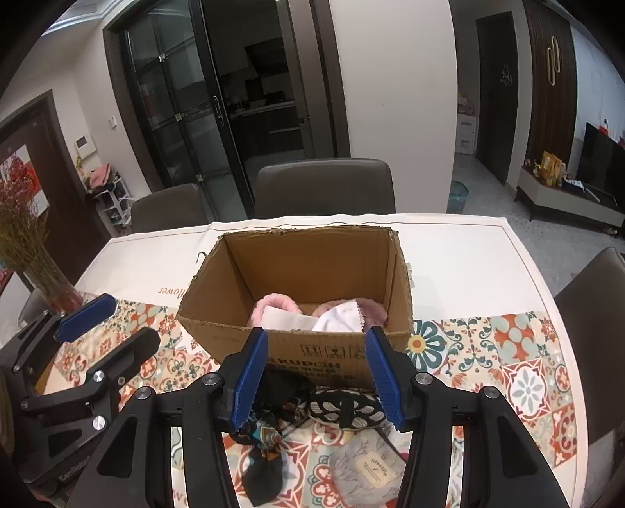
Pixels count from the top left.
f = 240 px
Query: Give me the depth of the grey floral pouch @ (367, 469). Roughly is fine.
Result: 20 cm
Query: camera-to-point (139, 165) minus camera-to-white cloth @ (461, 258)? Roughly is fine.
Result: 95 cm
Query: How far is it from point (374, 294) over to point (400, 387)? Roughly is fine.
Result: 29 cm
